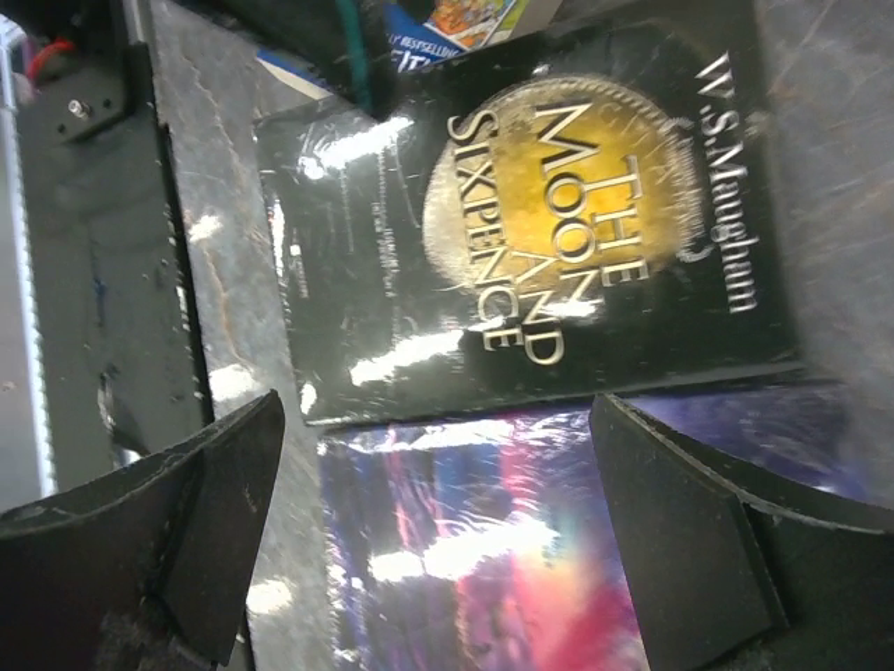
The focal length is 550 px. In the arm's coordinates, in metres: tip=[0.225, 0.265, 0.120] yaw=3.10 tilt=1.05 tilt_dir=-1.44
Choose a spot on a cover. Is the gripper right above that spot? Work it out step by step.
Cover: at (472, 552)
Where the gripper would land: (500, 416)
Gap right in the picture ≈ -0.014 m
Gap up in the picture ≈ -0.057 m
Picture right, in the arm's axes = (cos(yaw), sin(yaw)) = (cos(3.10), sin(3.10)) = (-0.999, 0.042)
Picture up, in the arm's axes = (-sin(yaw), cos(yaw)) = (-0.042, -0.999)
Move = gap right · picture right + gap up · picture up = -0.014 · (-0.999, 0.042) + (-0.057) · (-0.042, -0.999) = (0.016, 0.056) m
New position = tip + move = (0.225, 0.265) + (0.016, 0.056) = (0.241, 0.321) m
Distance to move = √(0.016² + 0.056²) = 0.058 m
Lined up (within 0.02 m)? 0.058 ≥ 0.02, so no
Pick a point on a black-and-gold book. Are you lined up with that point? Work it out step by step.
Black-and-gold book: at (551, 229)
Where the gripper would land: (500, 416)
Gap right in the picture ≈ 0.026 m
Gap up in the picture ≈ 0.074 m
Picture right, in the arm's axes = (cos(yaw), sin(yaw)) = (cos(3.10), sin(3.10)) = (-0.999, 0.042)
Picture up, in the arm's axes = (-sin(yaw), cos(yaw)) = (-0.042, -0.999)
Move = gap right · picture right + gap up · picture up = 0.026 · (-0.999, 0.042) + 0.074 · (-0.042, -0.999) = (-0.029, -0.073) m
New position = tip + move = (0.225, 0.265) + (-0.029, -0.073) = (0.196, 0.192) m
Distance to move = √((-0.029)² + (-0.073)²) = 0.079 m
Lined up (within 0.02 m)? 0.079 ≥ 0.02, so no
